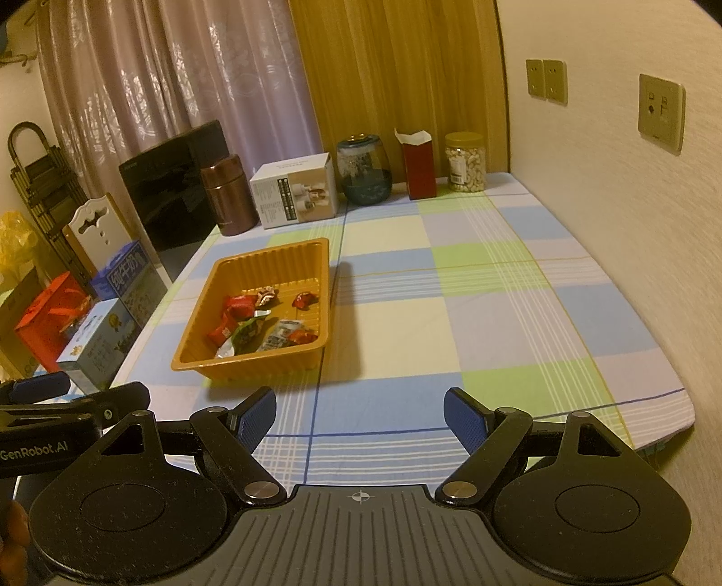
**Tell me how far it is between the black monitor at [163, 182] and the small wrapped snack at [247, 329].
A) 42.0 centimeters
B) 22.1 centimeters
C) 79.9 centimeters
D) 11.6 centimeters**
C

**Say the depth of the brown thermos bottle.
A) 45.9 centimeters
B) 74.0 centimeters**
B

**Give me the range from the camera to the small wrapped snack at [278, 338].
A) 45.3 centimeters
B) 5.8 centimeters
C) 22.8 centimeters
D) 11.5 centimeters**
A

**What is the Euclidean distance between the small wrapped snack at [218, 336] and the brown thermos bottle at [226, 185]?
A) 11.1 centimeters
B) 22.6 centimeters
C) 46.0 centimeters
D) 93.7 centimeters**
C

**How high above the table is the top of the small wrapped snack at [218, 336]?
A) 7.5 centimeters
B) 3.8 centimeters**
B

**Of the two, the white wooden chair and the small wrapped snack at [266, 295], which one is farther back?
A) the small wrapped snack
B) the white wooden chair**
B

